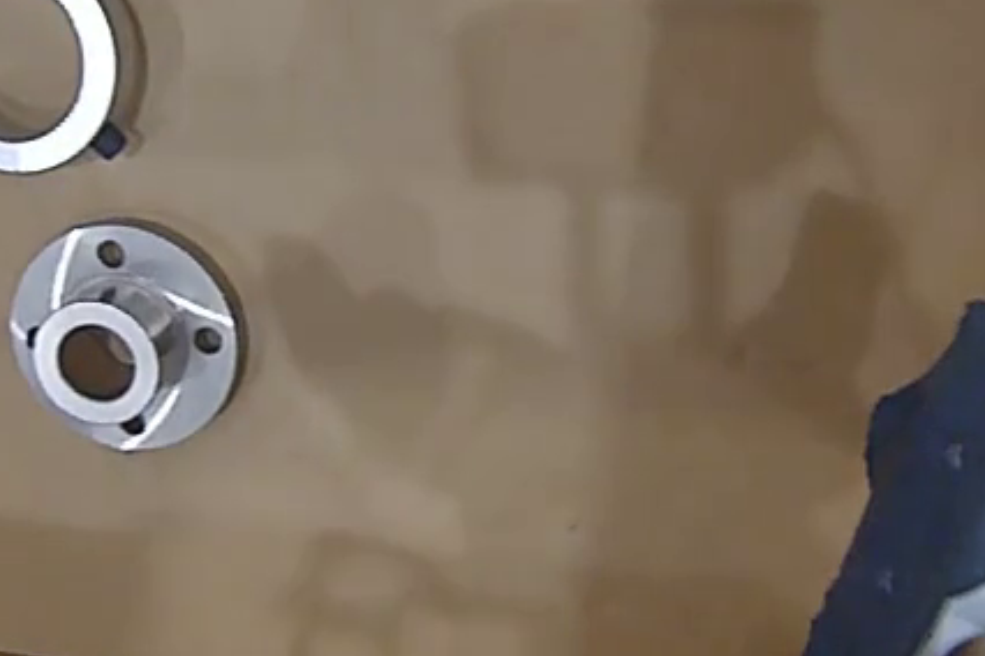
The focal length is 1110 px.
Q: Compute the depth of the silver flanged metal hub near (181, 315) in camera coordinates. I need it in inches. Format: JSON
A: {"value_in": 10.0}
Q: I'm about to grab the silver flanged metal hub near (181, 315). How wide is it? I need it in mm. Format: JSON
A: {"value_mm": 56}
